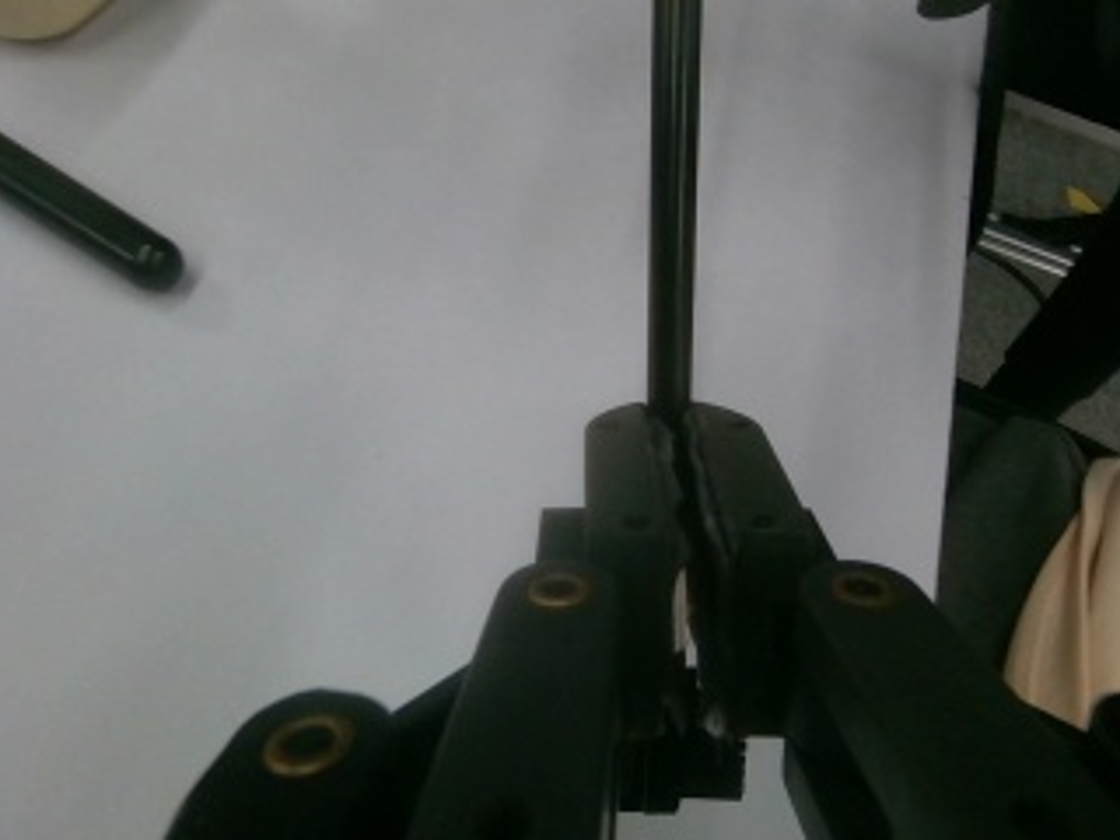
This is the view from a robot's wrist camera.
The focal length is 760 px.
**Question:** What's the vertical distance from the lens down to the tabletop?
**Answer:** It's 20.5 centimetres up.

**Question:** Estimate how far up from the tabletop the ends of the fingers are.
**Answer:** The tips are 10.4 centimetres up.

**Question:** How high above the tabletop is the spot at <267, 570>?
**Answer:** Its height is 0.0 centimetres.

